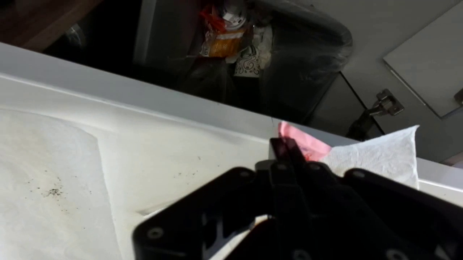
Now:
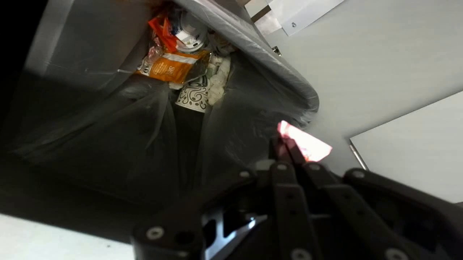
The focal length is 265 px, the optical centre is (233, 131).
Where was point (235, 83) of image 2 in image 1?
[278, 44]
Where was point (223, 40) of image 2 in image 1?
[262, 12]
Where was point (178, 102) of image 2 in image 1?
[235, 74]
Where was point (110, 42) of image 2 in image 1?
[179, 33]
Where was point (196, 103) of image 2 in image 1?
[250, 70]
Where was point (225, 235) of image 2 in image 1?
moved
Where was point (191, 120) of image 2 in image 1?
[250, 87]
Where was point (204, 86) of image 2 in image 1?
[254, 55]
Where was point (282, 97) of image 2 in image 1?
[320, 42]
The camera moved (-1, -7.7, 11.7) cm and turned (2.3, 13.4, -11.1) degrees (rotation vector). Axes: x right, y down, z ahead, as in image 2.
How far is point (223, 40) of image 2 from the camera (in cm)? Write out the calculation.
Same point in image 1: (262, 12)
Lens distortion: small
Corrected for the turn = (262, 12) rotated by (-2.3, -13.4, 11.1) degrees = (221, 27)
Shift in y = 27 - 40 = -13 px
Pixels from centre = 27 - 131 = -104 px
Depth = (focal length × move down - pixels from centre × move ahead) / shift = (265 × (-7.7) - (-104) × 11.7) / (-13) = (-2040.5 - (-1216.8)) / (-13) = -823.7 / (-13) = 63.4 cm
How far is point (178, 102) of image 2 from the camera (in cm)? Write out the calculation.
Same point in image 1: (235, 74)
Lens distortion: small
Corrected for the turn = (235, 74) rotated by (-2.3, -13.4, 11.1) degrees = (183, 79)
Shift in y = 79 - 102 = -23 px
Pixels from centre = 79 - 131 = -52 px
Depth = (focal length × move down - pixels from centre × move ahead) / shift = (265 × (-7.7) - (-52) × 11.7) / (-23) = (-2040.5 - (-608.4)) / (-23) = -1432.1 / (-23) = 62.3 cm
